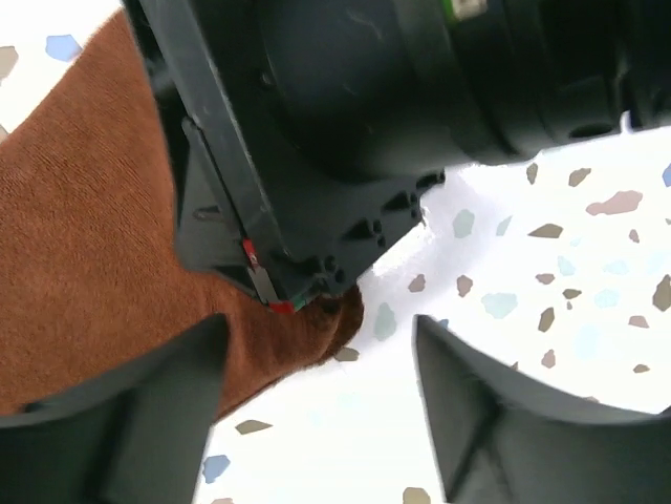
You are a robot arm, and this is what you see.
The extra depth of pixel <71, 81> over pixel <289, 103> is 9 cm.
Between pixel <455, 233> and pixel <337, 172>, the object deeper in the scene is pixel <455, 233>.
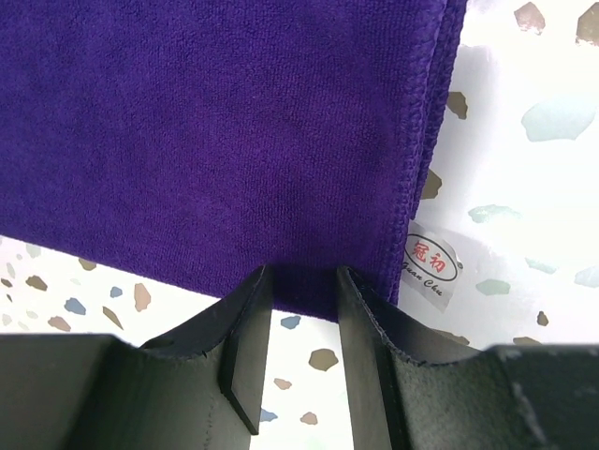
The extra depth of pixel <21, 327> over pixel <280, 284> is 11 cm.
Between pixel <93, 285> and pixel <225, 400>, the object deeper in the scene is pixel <93, 285>.
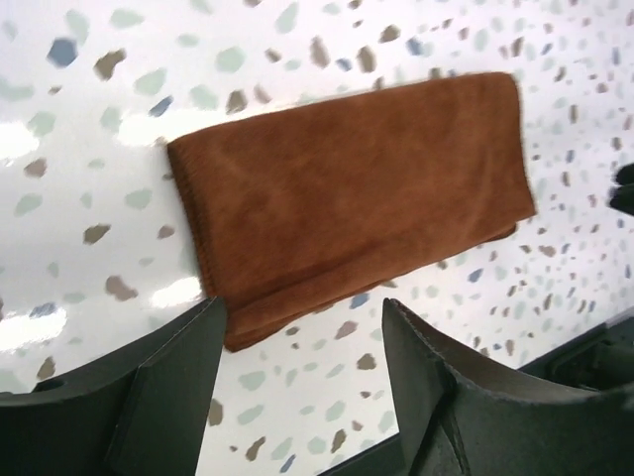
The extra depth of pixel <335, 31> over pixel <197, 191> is 4 cm.
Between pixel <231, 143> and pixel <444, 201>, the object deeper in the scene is pixel <444, 201>.
